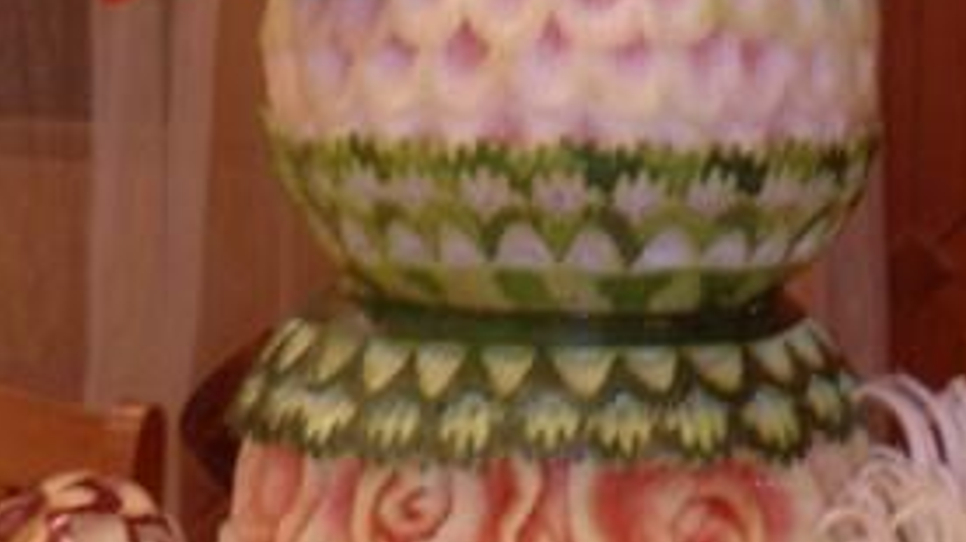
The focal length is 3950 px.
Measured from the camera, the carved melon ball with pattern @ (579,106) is 1.3 meters away.
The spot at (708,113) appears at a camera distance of 1.3 meters.
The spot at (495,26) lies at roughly 1.3 meters from the camera.
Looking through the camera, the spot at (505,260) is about 1.3 meters away.
